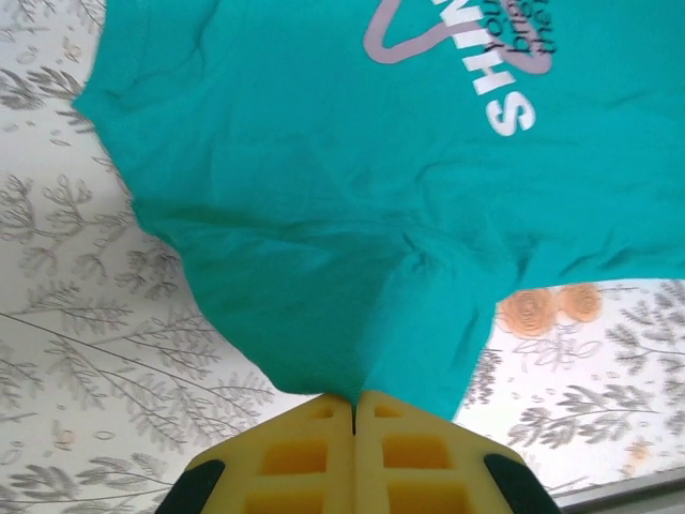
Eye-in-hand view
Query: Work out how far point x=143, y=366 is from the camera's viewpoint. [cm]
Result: 21.0 cm
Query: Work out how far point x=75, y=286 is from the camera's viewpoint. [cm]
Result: 20.9 cm
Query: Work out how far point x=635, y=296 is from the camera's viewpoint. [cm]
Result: 28.1 cm
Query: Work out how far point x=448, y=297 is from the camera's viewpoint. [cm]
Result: 23.3 cm
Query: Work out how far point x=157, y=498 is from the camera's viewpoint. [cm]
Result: 20.2 cm
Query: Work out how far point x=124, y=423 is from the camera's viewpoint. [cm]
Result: 20.4 cm
